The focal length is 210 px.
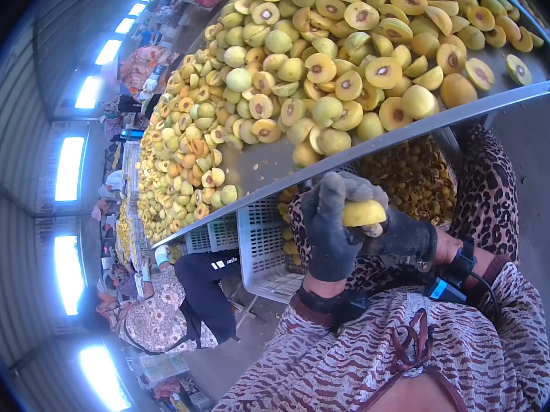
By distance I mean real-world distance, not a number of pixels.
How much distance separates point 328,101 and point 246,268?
694mm

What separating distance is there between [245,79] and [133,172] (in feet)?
5.10

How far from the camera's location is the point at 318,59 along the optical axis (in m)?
0.33

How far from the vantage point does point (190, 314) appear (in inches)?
31.14

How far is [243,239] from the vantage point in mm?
834

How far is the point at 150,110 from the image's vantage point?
1.52 metres

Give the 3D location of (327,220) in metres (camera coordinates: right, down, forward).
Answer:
(0.056, 0.016, 0.224)

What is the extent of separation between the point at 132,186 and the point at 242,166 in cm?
141.5

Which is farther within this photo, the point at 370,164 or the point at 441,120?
the point at 370,164

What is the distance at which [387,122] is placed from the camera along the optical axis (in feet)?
1.01

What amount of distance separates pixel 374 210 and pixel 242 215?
0.67 m

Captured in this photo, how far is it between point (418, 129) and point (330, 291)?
276mm

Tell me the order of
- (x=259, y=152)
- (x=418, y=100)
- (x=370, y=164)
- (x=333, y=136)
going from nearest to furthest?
(x=418, y=100) → (x=333, y=136) → (x=259, y=152) → (x=370, y=164)

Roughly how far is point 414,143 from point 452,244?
494 millimetres

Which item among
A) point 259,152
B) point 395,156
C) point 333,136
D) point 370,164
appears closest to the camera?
point 333,136

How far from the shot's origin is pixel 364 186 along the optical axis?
21.3cm

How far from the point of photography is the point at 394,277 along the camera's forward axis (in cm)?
36.5

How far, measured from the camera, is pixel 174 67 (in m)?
1.24

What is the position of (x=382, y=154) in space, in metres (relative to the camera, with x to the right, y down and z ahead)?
(0.375, -0.183, 0.656)

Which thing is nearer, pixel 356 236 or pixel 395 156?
pixel 356 236

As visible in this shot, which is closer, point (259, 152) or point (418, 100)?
point (418, 100)

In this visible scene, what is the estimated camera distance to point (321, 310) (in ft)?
0.89

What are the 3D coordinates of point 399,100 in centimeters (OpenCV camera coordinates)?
(20.7, -18.2, 27.9)
